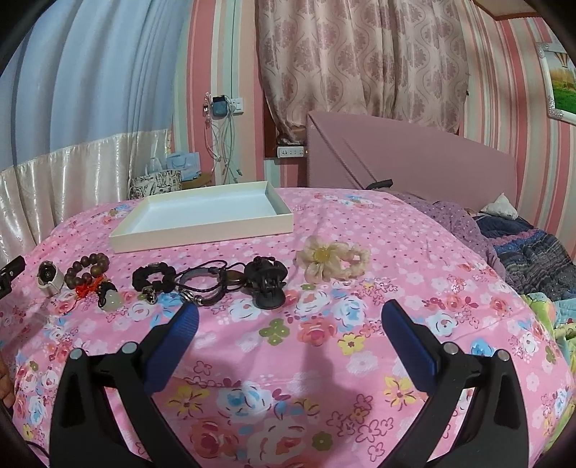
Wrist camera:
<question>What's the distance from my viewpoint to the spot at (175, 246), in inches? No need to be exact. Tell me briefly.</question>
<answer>Depth: 13 in.</answer>
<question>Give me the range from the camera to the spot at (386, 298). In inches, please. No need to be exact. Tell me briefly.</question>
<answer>9 in.</answer>
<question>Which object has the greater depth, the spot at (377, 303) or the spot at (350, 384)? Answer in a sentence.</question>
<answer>It would be the spot at (377, 303).</answer>
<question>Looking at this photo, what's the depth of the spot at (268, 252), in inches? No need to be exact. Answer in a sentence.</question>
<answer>That's 13 in.</answer>
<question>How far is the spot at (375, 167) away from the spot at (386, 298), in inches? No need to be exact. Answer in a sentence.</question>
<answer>I'd say 41 in.</answer>
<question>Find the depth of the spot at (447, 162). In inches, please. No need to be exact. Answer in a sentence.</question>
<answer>I'd estimate 43 in.</answer>
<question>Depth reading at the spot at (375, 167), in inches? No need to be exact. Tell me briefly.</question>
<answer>43 in or so.</answer>
